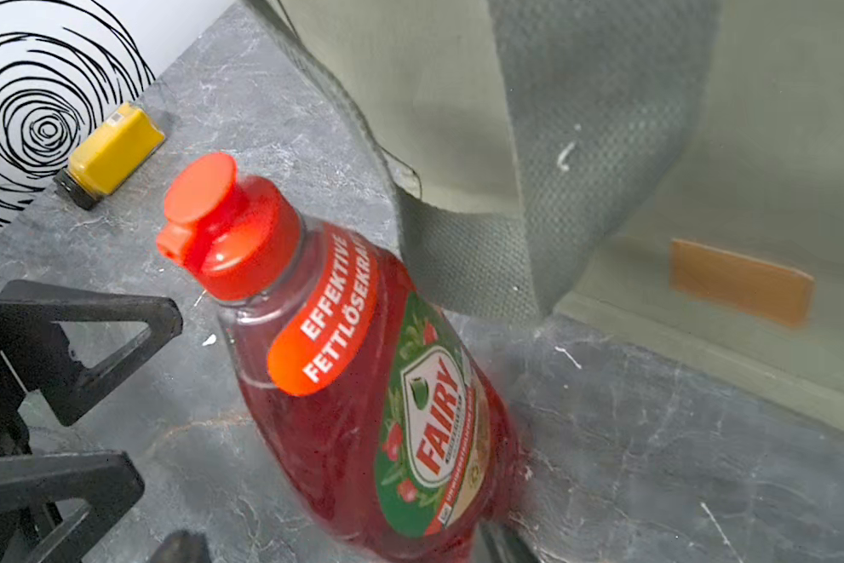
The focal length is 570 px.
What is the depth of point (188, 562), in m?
0.085
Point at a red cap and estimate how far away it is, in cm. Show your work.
Location: (227, 238)
Edges: (173, 182), (283, 272)
Span in pixels = √((283 - 173)² + (272 - 182)²) = 142 px
Physical span ≈ 3.3 cm
Depth = focal length × physical span / span in pixels = 570 × 3.3 / 142 = 13.2 cm
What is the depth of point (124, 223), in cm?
53.3
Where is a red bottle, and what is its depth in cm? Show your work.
Location: (381, 418)
Edges: (252, 414), (422, 299)
Span in pixels = √((422 - 252)² + (414 - 299)²) = 205 px
Physical span ≈ 6.3 cm
Depth = focal length × physical span / span in pixels = 570 × 6.3 / 205 = 17.5 cm
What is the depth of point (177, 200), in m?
0.136
